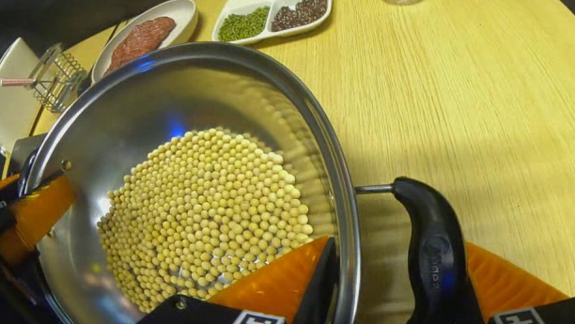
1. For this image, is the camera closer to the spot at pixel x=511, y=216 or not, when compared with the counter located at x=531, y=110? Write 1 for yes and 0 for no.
1
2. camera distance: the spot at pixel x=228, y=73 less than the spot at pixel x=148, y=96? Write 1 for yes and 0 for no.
1
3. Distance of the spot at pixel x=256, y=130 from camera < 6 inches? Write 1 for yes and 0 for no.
0
